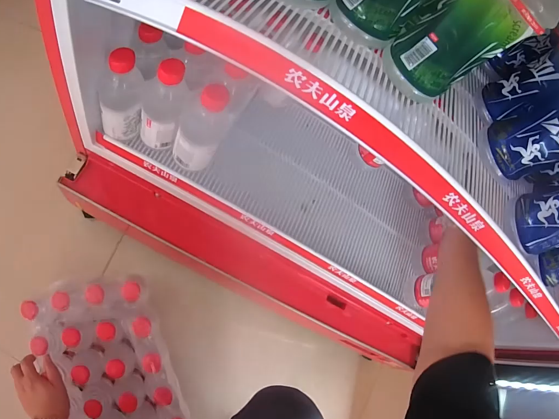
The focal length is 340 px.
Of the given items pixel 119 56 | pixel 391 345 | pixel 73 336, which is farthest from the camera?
pixel 391 345

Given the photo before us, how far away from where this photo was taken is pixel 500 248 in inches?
12.02

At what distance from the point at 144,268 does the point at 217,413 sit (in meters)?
0.398

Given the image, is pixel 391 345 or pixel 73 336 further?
pixel 391 345

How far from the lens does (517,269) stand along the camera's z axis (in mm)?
319

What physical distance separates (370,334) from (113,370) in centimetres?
50.9

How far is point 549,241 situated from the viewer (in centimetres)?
27.9

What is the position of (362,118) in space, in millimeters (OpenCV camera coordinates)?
(65, -72, 253)

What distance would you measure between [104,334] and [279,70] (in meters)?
0.457

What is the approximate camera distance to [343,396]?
0.810 meters

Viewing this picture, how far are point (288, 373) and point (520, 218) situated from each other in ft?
2.223

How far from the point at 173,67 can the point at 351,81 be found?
0.841 feet

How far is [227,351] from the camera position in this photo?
0.759 metres

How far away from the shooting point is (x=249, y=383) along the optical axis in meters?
0.752

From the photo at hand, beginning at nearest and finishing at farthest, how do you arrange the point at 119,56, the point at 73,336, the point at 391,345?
the point at 119,56 < the point at 73,336 < the point at 391,345

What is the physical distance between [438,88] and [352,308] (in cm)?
49.5

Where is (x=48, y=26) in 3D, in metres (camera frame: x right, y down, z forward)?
(-0.219, -0.195, 0.238)

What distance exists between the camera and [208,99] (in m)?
0.364

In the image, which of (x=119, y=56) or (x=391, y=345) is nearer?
(x=119, y=56)

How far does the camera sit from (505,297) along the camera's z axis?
472mm

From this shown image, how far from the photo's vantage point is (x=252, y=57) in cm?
23.6

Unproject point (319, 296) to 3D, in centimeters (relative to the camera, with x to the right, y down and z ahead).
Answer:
(8.0, 17.0, 64.5)
